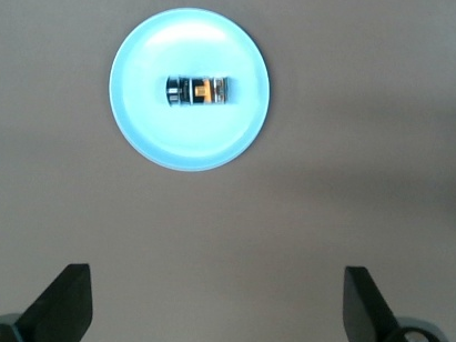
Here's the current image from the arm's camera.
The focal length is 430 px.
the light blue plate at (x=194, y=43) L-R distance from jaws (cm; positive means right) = -4.8
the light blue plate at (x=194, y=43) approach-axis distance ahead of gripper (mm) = 347
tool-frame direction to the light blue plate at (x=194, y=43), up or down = up
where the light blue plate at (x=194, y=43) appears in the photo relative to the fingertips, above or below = above
